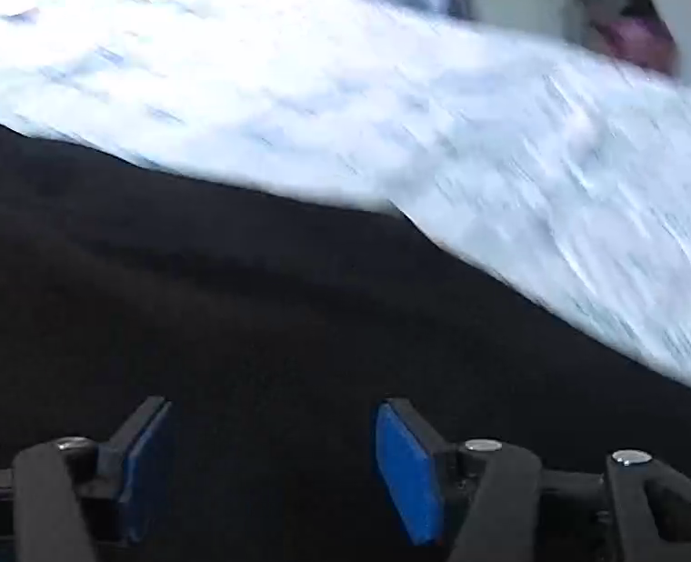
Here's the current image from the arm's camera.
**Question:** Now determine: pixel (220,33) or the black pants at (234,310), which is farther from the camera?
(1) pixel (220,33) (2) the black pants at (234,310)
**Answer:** 1

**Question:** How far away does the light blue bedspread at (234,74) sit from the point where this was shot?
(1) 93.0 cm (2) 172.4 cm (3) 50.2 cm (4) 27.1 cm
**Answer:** 3

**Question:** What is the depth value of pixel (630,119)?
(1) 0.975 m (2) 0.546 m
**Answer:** 2

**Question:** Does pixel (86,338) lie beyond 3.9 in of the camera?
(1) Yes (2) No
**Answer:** 1

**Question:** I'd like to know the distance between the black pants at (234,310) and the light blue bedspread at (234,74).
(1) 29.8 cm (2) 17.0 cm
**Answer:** 1

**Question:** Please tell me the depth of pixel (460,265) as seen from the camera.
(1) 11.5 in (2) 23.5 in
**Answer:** 1

